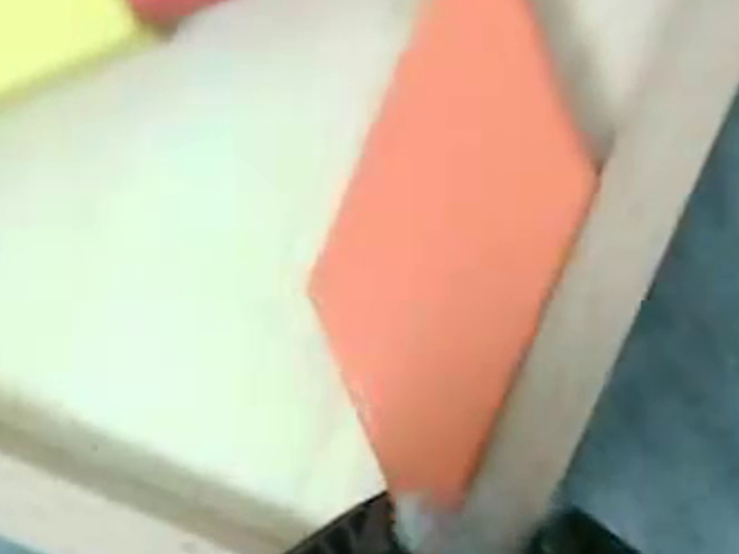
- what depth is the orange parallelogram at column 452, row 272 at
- roughly 130 millimetres
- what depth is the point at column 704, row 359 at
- roughly 134 millimetres
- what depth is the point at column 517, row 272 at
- roughly 129 millimetres
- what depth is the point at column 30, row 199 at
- roughly 141 millimetres
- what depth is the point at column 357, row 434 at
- roughly 137 millimetres
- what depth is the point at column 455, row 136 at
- roughly 128 millimetres
